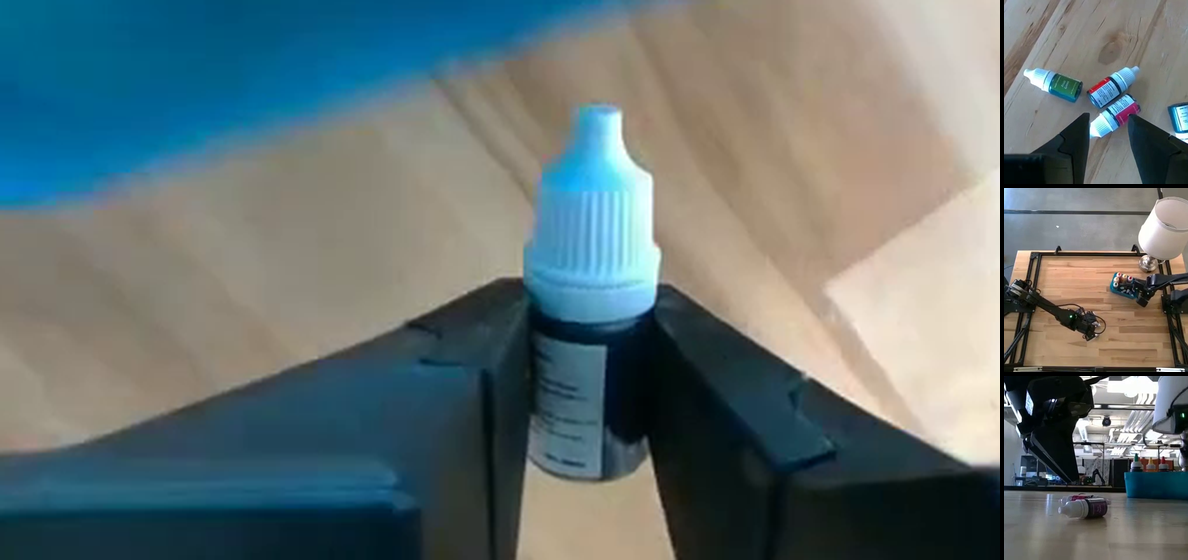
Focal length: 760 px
<question>gripper to the white cap at column 592, row 206 move?? left right up down fwd back
Measure in cm. Roughly is fine.</question>
<answer>0 cm to the left, 2 cm up and 1 cm back</answer>
<question>Give me the depth of the dark-labelled bottle at column 590, row 322. Measure in cm. Roughly is fine.</question>
<answer>about 9 cm</answer>
